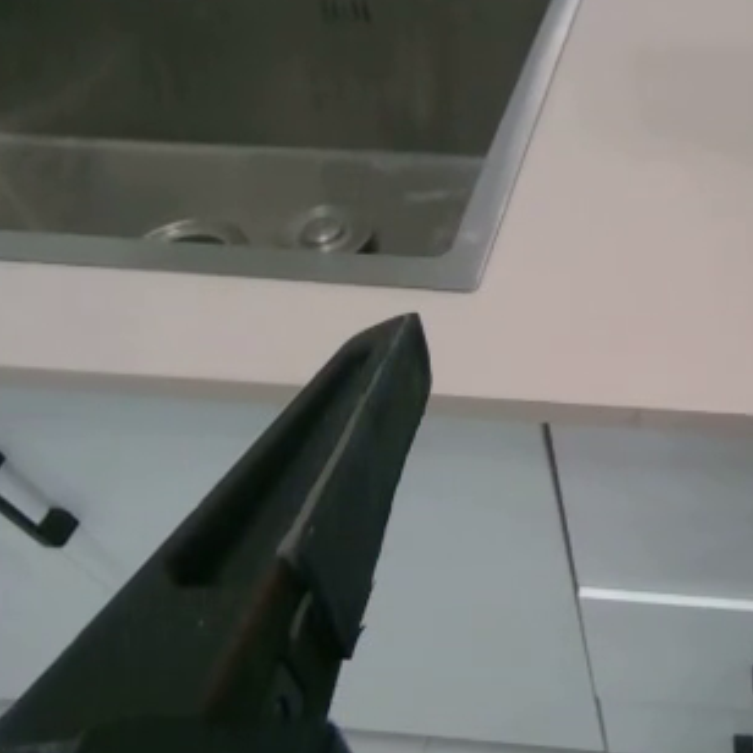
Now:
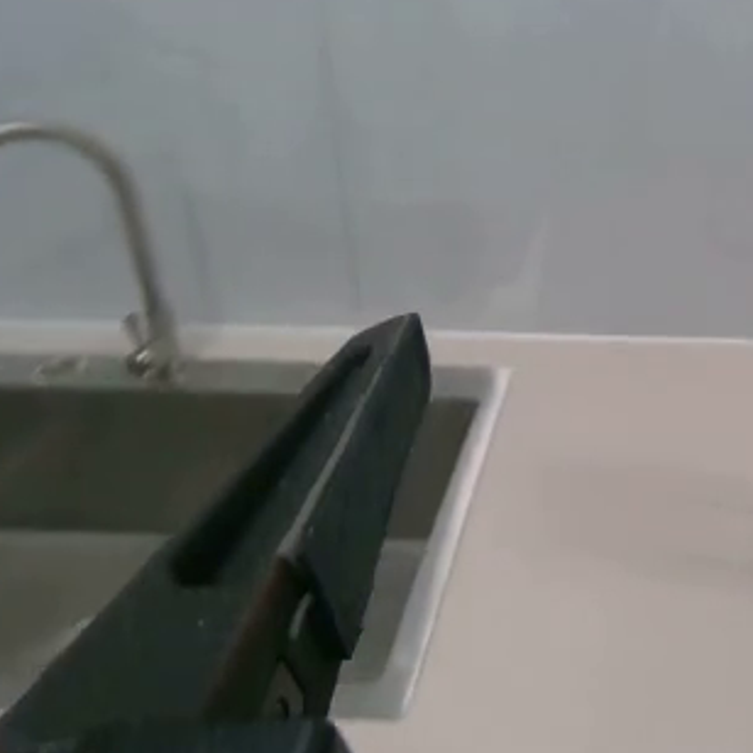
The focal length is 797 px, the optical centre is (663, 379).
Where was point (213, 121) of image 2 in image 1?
out of view
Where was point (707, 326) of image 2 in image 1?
out of view
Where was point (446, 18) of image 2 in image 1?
out of view
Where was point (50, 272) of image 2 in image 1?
out of view
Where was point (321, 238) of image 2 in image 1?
out of view
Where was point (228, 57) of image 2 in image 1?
out of view
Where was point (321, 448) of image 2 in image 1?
on the gripper
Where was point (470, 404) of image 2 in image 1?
out of view
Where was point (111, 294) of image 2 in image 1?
out of view
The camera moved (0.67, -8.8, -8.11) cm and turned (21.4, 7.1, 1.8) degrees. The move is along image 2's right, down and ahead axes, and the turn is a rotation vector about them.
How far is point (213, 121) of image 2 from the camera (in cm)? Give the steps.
Same point in image 1: out of view, so can't triangulate
Depth by eye ~ 78.5 cm
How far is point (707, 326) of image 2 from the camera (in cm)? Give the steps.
Same point in image 1: out of view, so can't triangulate
Depth by eye ~ 92.5 cm
